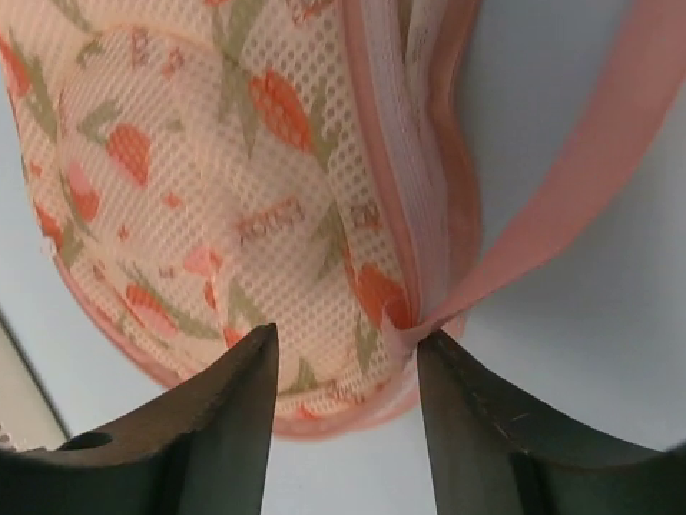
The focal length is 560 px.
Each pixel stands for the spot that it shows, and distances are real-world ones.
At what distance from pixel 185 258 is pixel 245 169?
0.04 metres

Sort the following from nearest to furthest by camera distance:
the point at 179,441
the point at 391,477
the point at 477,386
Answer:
the point at 179,441
the point at 477,386
the point at 391,477

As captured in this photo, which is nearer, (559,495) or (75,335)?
(559,495)

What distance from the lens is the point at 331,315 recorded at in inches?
6.55

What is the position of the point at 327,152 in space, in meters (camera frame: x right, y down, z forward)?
(-0.004, -0.027, 0.145)

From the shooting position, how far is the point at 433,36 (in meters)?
0.14

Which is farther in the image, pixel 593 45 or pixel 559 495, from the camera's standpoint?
pixel 593 45

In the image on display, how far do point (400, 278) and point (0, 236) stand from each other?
0.976ft

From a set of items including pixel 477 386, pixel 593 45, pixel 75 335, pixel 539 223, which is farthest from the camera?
pixel 75 335

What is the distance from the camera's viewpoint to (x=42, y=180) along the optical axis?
20.6 centimetres

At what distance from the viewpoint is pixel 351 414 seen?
0.18 m

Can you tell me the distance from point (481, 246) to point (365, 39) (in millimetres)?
64

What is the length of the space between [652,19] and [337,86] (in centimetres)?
6.9

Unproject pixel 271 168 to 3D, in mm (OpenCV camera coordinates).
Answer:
(-20, -24, 152)

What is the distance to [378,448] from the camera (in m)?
0.21

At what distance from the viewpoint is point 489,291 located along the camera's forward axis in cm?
15.8

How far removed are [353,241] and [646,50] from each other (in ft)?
0.27

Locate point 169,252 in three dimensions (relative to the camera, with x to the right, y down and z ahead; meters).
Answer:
(-0.057, -0.002, 0.182)

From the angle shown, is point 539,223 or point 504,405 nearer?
point 504,405

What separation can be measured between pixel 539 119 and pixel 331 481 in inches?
6.79

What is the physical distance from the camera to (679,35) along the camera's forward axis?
113 mm

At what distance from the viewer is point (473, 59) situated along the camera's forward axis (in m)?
0.14

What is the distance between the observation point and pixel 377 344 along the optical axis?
6.49 inches
